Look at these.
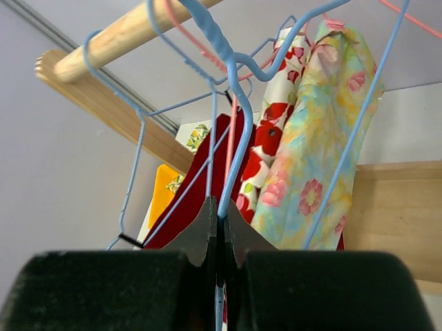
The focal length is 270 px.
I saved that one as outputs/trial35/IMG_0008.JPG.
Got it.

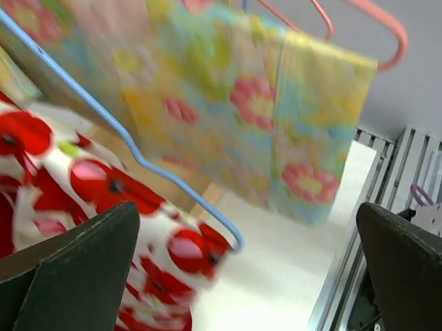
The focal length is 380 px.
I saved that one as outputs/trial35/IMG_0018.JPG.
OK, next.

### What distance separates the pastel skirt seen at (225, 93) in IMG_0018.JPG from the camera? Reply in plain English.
Around 26.1 centimetres.

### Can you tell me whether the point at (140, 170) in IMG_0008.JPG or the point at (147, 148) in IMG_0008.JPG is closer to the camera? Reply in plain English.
The point at (147, 148) in IMG_0008.JPG is the nearer one.

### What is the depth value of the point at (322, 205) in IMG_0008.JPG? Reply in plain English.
Approximately 35.1 centimetres.

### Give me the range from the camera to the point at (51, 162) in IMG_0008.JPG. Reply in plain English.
Maybe 80.4 centimetres.

